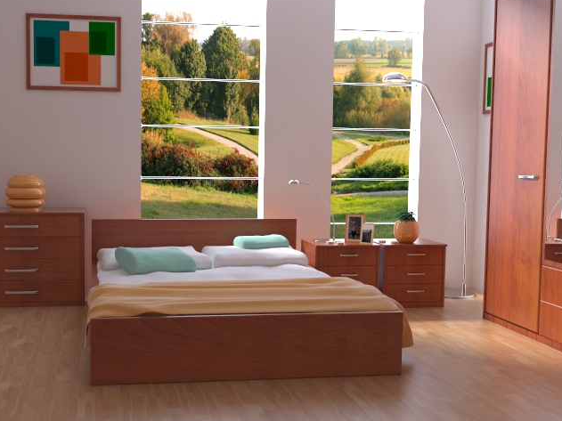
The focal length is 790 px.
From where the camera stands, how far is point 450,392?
3.47 meters

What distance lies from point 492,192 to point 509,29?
0.98m

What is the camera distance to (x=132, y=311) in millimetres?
3464

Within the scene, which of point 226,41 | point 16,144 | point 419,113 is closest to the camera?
point 16,144

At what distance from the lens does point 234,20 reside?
772cm

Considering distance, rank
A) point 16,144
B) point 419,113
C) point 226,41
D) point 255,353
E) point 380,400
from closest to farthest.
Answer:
point 380,400 → point 255,353 → point 16,144 → point 419,113 → point 226,41

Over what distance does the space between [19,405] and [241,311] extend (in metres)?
1.04

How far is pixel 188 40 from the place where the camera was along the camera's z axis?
7635 millimetres

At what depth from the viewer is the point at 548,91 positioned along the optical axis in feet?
14.4

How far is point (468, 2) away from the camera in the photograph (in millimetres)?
6038

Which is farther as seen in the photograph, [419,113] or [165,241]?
[419,113]

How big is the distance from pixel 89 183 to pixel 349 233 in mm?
1843

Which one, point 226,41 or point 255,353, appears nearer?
point 255,353

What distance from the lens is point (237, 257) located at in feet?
16.2

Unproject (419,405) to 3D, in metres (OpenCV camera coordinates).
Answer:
(0.56, 0.80, 3.27)

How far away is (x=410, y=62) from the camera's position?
25.6 ft

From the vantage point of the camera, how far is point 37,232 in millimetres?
5029

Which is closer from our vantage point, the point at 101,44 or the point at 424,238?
the point at 101,44

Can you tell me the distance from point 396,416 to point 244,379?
744 mm

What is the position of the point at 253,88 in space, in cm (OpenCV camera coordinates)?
(-27, -120, 779)

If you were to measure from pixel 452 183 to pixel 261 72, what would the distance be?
168cm

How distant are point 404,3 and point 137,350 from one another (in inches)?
212

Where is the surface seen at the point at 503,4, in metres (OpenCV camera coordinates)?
(1.33, -1.23, 4.84)
